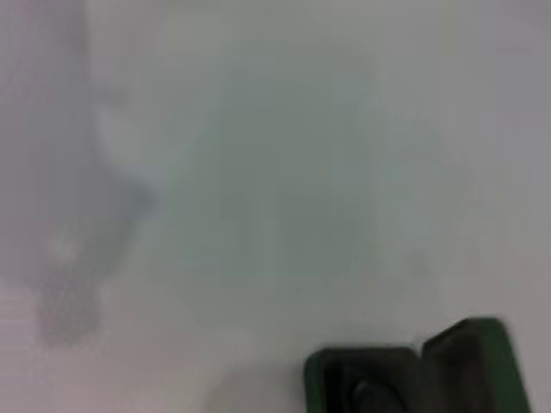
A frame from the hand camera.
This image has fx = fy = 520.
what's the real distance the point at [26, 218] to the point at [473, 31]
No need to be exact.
Close to 37 centimeters.
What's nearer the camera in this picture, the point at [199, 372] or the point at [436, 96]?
Closer: the point at [199, 372]
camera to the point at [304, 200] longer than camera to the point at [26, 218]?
yes
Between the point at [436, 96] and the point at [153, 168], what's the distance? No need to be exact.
It comes to 22 centimeters.
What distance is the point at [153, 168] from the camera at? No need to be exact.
Looks like 29 centimeters.
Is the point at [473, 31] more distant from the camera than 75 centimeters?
no
